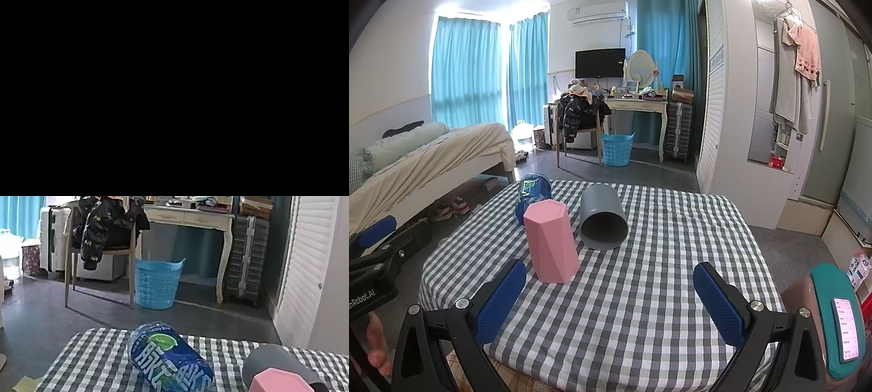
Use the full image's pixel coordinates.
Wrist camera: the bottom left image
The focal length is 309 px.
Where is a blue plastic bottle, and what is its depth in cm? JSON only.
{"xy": [170, 368], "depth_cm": 31.7}
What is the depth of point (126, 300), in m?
2.292
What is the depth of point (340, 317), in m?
1.201
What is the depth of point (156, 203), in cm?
233.2
